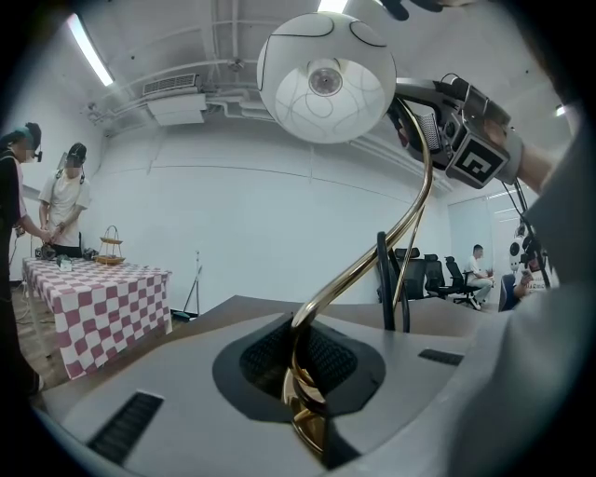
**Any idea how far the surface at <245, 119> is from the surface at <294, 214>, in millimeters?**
Best guess: 1834 millimeters.

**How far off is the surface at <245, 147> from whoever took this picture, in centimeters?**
The surface at <245, 147> sits about 181.0 centimeters away.

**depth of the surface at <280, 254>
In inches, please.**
Its depth is about 72.2 inches.

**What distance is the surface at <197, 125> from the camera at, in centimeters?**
164.0 centimeters.

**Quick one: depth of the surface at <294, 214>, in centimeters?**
That's 191.4 centimeters.

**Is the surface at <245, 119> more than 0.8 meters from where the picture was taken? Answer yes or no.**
yes

